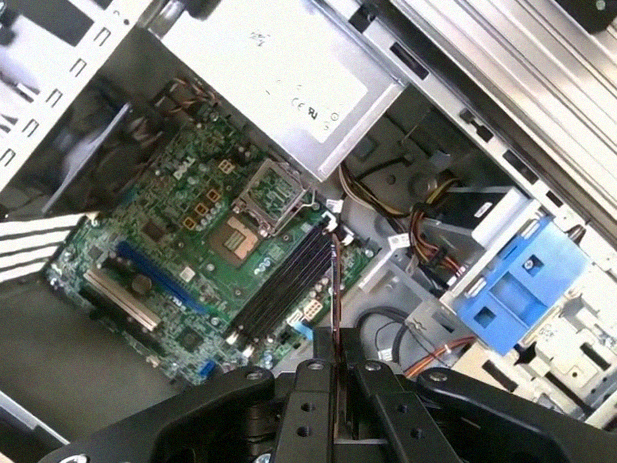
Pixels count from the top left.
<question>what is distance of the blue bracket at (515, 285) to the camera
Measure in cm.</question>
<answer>Roughly 24.0 centimeters.</answer>
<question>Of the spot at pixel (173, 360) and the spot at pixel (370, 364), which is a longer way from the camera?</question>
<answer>The spot at pixel (173, 360).</answer>
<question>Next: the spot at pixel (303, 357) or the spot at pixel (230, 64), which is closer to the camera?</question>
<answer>The spot at pixel (230, 64).</answer>
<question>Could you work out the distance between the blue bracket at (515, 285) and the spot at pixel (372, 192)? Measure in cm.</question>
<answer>Roughly 17.8 centimeters.</answer>
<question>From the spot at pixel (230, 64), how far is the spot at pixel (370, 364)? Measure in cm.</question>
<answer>Roughly 19.1 centimeters.</answer>
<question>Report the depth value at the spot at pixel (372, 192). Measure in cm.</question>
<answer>Roughly 38.8 centimeters.</answer>
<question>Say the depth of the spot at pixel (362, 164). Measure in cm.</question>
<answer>Roughly 38.5 centimeters.</answer>
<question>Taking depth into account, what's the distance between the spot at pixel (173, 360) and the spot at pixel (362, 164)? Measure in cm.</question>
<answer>Roughly 28.4 centimeters.</answer>
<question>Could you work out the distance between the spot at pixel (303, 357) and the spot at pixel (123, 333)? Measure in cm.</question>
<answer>Roughly 19.0 centimeters.</answer>
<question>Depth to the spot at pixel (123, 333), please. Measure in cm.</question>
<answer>Roughly 39.5 centimeters.</answer>
